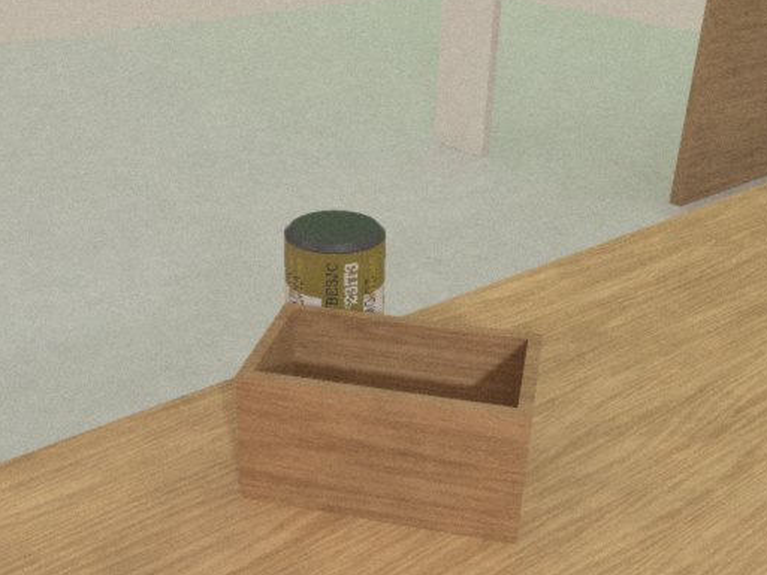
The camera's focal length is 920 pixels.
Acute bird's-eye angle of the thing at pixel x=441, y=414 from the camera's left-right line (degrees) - 12 deg
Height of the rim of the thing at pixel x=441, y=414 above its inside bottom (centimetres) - 7.6cm
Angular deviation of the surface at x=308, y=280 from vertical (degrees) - 0 deg
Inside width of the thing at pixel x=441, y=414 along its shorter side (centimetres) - 7.7cm
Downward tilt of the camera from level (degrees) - 26 deg
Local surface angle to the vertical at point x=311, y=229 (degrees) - 90 deg
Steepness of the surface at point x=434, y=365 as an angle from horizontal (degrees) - 90 deg
